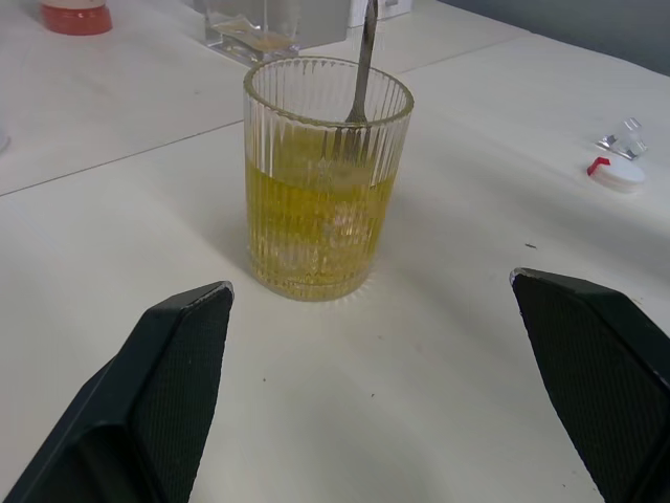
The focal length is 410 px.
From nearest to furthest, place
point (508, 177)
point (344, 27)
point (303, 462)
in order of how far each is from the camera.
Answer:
1. point (303, 462)
2. point (508, 177)
3. point (344, 27)

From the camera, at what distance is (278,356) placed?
0.602 ft

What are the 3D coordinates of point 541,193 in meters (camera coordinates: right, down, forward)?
(0.154, -0.040, 0.312)

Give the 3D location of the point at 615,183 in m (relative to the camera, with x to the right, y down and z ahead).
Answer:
(0.220, -0.050, 0.327)

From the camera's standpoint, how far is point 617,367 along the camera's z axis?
0.065m

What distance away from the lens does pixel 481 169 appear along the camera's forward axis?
328 millimetres

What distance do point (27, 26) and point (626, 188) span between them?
59.7cm

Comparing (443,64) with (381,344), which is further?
(443,64)

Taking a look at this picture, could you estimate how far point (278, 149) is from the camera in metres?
0.158

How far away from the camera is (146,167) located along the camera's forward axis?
10.89 inches

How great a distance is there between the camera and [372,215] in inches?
7.23

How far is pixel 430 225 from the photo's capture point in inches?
10.42

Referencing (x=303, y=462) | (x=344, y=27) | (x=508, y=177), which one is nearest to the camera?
(x=303, y=462)

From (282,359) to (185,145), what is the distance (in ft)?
0.637

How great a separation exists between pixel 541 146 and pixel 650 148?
0.115 metres

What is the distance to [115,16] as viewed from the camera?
49.5cm

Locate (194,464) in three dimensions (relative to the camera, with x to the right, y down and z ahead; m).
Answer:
(-0.026, 0.039, 0.074)

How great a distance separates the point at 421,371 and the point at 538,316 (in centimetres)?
10.3

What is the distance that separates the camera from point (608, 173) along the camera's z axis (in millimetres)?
329

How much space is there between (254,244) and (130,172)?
129 mm

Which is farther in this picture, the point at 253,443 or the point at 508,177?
the point at 508,177

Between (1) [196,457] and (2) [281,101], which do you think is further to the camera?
(2) [281,101]

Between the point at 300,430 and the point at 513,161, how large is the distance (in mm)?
283
